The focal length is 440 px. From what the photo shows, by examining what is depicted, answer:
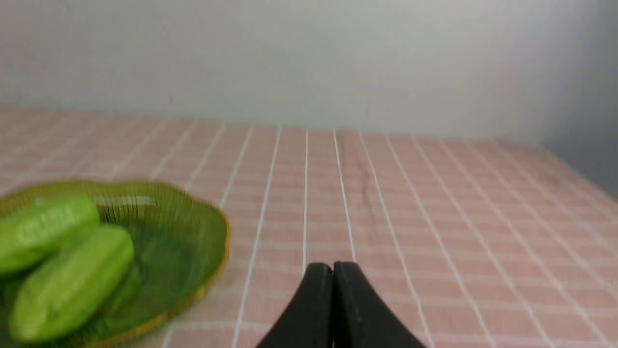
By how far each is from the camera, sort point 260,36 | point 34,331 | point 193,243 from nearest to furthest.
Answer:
point 34,331, point 193,243, point 260,36

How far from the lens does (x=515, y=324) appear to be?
31.8 centimetres

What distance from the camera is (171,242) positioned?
35.5 cm

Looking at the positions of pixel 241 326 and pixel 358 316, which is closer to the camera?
pixel 358 316

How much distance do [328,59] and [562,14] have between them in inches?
13.04

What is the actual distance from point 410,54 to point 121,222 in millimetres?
461

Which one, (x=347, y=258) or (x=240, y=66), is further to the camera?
(x=240, y=66)

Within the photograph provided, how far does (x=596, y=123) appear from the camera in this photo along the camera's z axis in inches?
27.45

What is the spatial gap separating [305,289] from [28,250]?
290mm

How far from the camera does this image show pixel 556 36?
24.71 inches

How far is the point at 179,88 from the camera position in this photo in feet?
2.199

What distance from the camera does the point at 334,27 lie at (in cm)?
62.3

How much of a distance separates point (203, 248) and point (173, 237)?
35mm

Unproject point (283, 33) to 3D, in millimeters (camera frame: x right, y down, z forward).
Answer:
(-50, -213, 628)

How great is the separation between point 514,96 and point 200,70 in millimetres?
478

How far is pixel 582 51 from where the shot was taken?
0.638 meters

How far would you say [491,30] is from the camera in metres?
0.624

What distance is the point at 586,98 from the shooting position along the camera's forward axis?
2.220 feet

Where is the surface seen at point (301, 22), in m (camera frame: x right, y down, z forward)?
(-0.023, -0.225, 0.620)

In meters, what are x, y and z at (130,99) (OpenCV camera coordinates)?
(-0.291, -0.128, 0.680)

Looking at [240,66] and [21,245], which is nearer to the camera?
[21,245]

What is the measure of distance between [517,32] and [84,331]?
2.076 feet

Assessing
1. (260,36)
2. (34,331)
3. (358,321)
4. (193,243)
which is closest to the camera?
(358,321)
